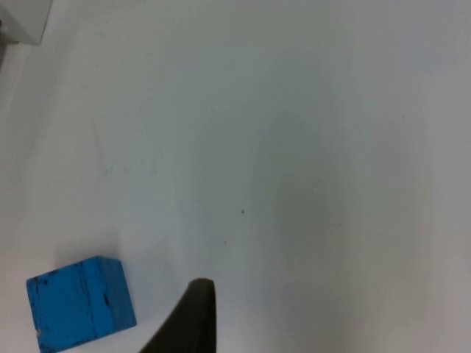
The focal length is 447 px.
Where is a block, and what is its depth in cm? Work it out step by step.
Position in the image: (79, 301)
Edges: (33, 318), (128, 287)
Size in the image = √((128 - 33)² + (318 - 287)²) = 100 px
Actual size ≈ 6.6 cm
Distance = focal length · actual size / size in the image = 447 · 6.6 / 100 = 29.5 cm
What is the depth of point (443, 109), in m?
0.35
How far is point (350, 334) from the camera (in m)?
0.32
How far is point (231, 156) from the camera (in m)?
0.35
